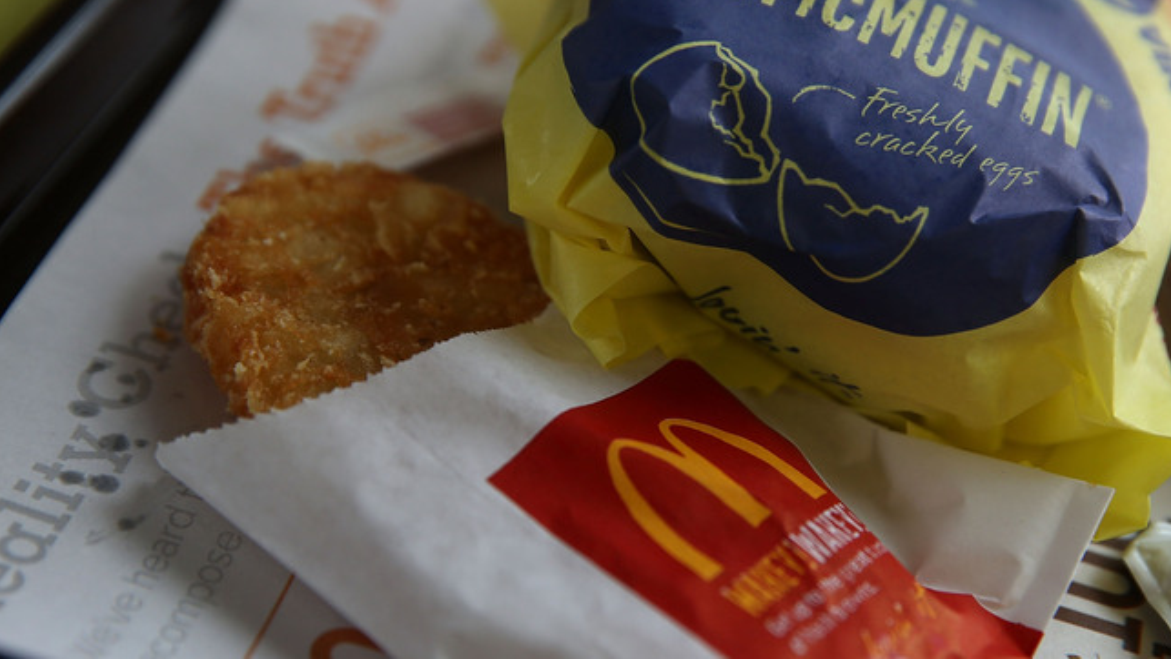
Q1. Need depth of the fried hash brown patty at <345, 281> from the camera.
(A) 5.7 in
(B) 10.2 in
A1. B

